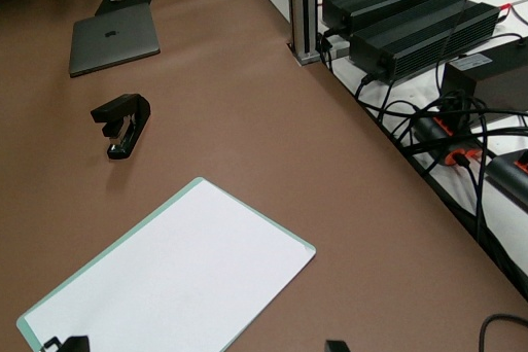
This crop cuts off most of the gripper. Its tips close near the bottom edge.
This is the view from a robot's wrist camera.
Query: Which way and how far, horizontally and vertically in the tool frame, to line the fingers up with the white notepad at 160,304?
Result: 77 mm to the left, 92 mm down
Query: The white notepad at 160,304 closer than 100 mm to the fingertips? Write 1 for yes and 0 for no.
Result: 0
